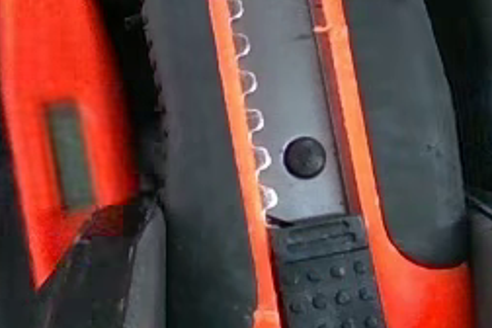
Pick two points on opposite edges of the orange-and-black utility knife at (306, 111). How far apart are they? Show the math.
Real span: about 3.8 cm
Edges: (167, 122), (449, 100)
Span in pixels = sqrt((449 - 167)^2 + (122 - 100)^2) = 283 px
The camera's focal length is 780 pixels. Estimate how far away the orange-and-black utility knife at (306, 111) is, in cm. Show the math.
Depth = focal length * real span / span in pixels = 780 * 3.8 / 283 = 10.5 cm
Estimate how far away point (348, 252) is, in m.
0.095
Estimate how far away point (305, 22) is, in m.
0.103
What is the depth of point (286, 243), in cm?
9.5
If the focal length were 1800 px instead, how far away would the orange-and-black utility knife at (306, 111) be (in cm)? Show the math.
Depth = focal length * real span / span in pixels = 1800 * 3.8 / 283 = 24.2 cm
